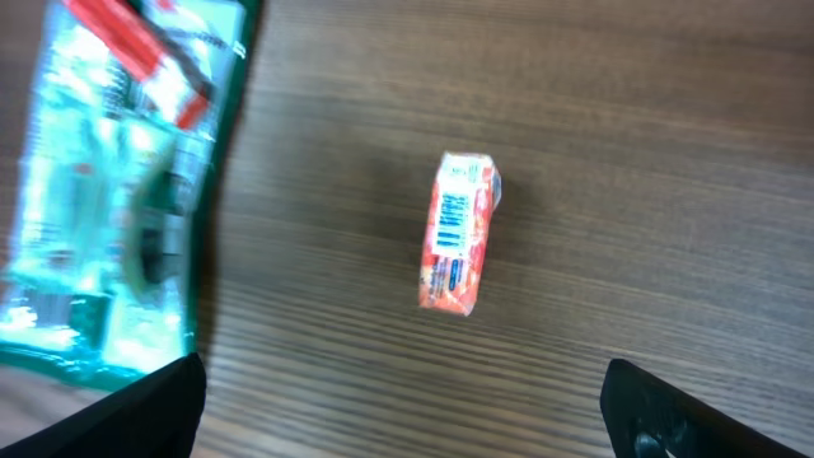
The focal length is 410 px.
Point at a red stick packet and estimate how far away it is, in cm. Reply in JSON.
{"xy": [467, 178], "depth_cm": 18.2}
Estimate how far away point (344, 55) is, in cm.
24.6
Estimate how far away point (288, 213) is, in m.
0.257
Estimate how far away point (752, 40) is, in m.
0.213
